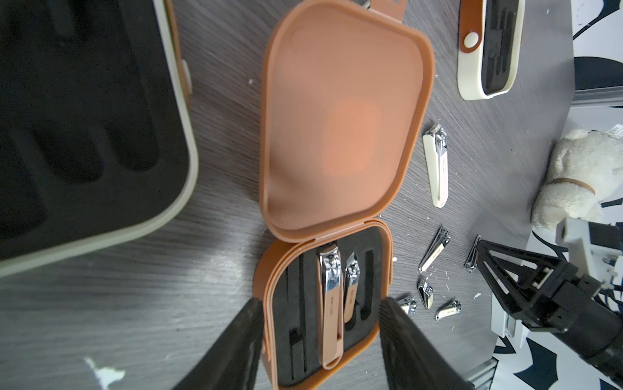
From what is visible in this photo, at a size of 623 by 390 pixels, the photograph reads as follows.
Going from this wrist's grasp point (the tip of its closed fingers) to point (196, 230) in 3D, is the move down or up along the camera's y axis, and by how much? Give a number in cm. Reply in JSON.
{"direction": "up", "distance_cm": 3.1}

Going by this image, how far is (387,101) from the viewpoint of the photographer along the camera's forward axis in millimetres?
123

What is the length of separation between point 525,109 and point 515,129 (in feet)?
0.16

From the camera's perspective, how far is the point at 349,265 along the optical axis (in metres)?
0.15

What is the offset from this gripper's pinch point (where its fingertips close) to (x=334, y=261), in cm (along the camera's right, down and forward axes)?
(1.2, -0.6, 4.5)

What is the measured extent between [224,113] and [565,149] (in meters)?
0.76

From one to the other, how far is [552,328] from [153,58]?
41.1cm

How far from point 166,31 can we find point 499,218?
0.51 meters

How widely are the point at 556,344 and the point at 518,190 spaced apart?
0.41 meters

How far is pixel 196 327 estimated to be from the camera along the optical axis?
0.381 feet

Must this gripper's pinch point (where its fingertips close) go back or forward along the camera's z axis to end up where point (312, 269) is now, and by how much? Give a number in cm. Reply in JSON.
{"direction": "forward", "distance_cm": 3.9}

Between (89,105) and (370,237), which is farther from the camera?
(370,237)

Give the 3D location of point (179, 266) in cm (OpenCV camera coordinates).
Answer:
(-6.7, 3.6, 10.6)

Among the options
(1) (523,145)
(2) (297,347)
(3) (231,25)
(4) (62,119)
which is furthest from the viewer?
(1) (523,145)

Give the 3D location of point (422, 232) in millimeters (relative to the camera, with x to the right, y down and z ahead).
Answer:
(118, 45, 240)

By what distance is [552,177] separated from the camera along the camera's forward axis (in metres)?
0.53

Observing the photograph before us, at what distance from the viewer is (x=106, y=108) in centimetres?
7.7

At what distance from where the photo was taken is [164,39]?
0.07 metres

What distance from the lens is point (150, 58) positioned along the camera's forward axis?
77 millimetres

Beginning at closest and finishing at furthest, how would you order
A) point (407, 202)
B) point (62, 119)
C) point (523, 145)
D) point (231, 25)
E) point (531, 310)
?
point (62, 119)
point (231, 25)
point (407, 202)
point (531, 310)
point (523, 145)

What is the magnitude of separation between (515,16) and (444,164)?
189 millimetres

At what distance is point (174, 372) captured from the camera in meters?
0.11

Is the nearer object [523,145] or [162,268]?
[162,268]

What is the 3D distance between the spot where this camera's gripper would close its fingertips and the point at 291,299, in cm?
4.1

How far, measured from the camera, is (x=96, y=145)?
0.07 m

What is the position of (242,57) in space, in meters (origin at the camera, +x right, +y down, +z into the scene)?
(-0.036, -0.060, 0.107)

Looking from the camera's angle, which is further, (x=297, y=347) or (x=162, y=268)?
(x=297, y=347)
